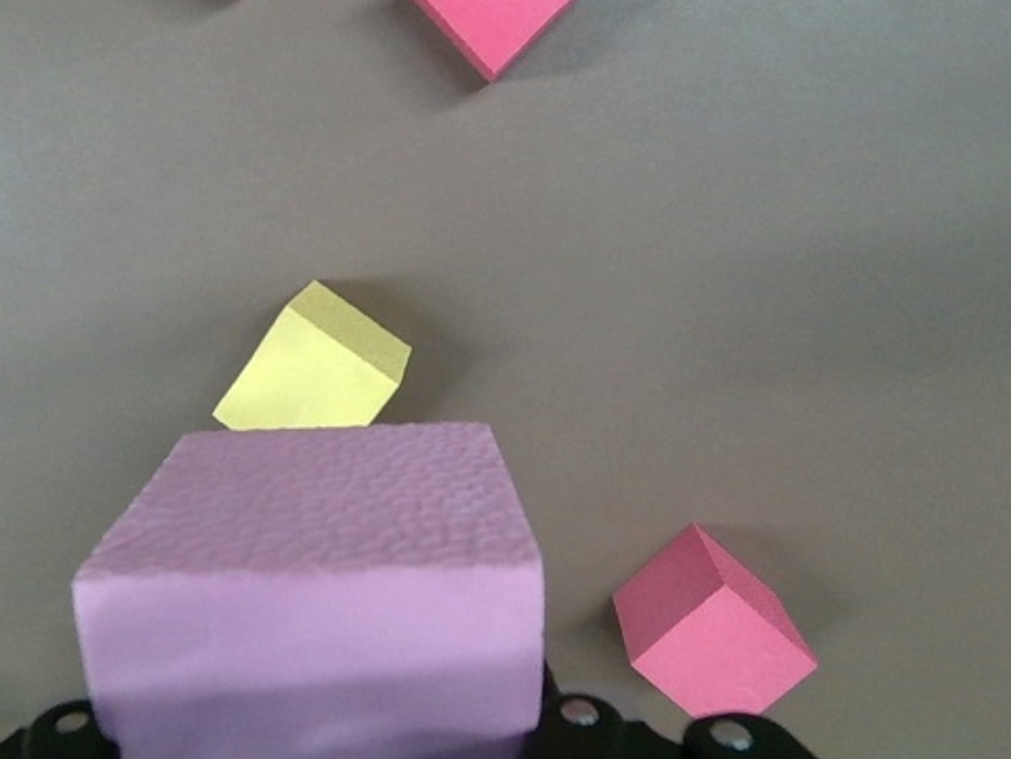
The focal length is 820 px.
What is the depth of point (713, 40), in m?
0.362
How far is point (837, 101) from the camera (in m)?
0.363
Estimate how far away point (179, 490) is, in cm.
12.7
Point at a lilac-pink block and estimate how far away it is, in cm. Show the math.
Position in the image: (307, 591)
Endpoints: (78, 630), (539, 557)
Size in the image = √((539 - 78)² + (630 - 557)²) = 467 px
Actual size ≈ 5.8 cm
Depth = focal length × actual size / size in the image = 820 × 5.8 / 467 = 10.2 cm
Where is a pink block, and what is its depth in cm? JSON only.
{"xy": [711, 633], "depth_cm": 36.9}
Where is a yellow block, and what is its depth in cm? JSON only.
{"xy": [326, 366], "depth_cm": 35.5}
